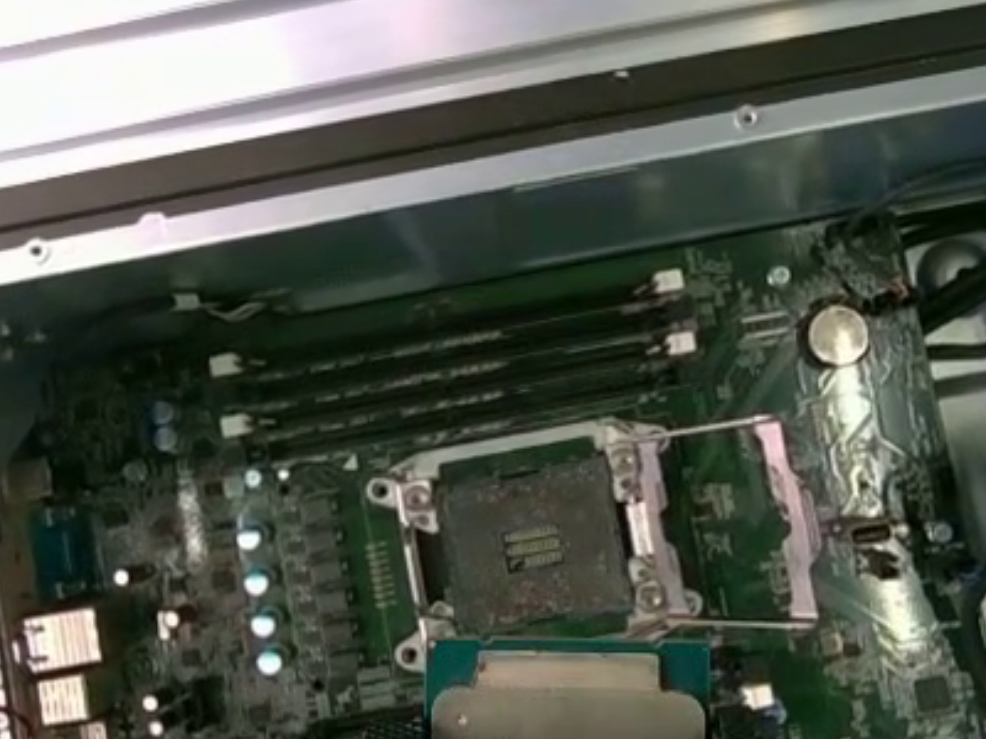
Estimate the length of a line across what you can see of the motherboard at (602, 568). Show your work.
Actual span: about 30.0 cm
Edges: (29, 625), (959, 534)
Apparent span = sqrt((959 - 29)^2 + (625 - 534)^2) = 934 px
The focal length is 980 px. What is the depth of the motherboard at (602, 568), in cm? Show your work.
Depth = focal length * actual span / apparent span = 980 * 30.0 / 934 = 31.5 cm
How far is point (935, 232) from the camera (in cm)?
34.7
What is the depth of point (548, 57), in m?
0.360
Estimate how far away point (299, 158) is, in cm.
18.6
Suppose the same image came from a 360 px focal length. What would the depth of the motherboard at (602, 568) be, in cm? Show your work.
Depth = focal length * actual span / apparent span = 360 * 30.0 / 934 = 11.6 cm
